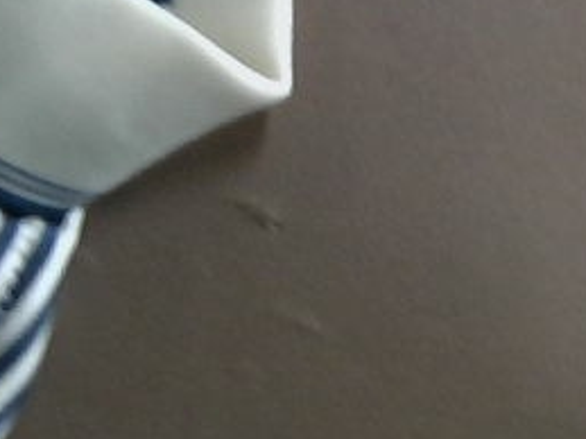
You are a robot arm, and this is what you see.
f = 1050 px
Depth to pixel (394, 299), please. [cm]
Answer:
approximately 18.4cm
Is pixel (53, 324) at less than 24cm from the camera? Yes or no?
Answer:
yes
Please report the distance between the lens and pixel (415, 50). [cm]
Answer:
approximately 18.7cm
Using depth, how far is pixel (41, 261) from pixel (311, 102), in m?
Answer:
approximately 0.052m
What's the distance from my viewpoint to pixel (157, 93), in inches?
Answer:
approximately 6.6in
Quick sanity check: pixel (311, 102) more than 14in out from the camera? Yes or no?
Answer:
no
